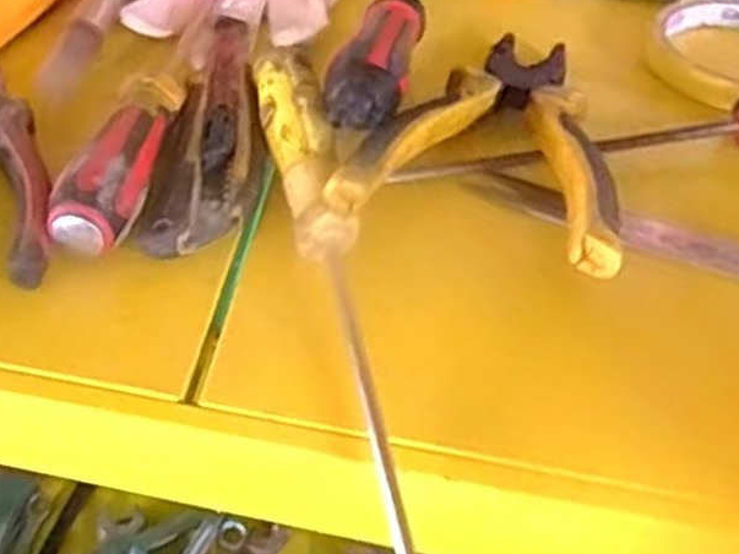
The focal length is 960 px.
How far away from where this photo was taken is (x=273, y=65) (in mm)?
420

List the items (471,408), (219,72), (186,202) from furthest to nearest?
1. (219,72)
2. (186,202)
3. (471,408)

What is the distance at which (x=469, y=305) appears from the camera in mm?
365

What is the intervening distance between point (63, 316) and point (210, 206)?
2.92 inches

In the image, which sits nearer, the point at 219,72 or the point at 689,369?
the point at 689,369

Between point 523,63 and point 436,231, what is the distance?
131mm

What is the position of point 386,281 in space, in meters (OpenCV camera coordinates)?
(0.006, 0.001, 0.361)

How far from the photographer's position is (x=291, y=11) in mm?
506

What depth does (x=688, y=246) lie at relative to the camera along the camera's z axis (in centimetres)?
40.1

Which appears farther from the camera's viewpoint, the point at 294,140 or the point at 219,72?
the point at 219,72

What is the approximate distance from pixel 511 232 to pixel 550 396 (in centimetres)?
8.3

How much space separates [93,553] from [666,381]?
629mm

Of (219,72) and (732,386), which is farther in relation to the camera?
(219,72)

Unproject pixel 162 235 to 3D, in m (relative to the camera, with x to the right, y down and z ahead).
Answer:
(-0.079, -0.016, 0.359)

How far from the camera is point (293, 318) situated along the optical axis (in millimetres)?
354

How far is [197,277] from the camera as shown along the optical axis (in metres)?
0.360

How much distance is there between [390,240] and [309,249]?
0.108 ft

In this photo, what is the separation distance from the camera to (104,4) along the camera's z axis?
0.479 metres

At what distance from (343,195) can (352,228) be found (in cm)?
1.7

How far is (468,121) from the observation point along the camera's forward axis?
428mm

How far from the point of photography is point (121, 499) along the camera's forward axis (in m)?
0.876

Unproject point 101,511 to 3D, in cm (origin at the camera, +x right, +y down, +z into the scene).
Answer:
(-24.8, 21.7, 86.3)

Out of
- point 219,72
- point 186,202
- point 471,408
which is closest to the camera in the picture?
point 471,408
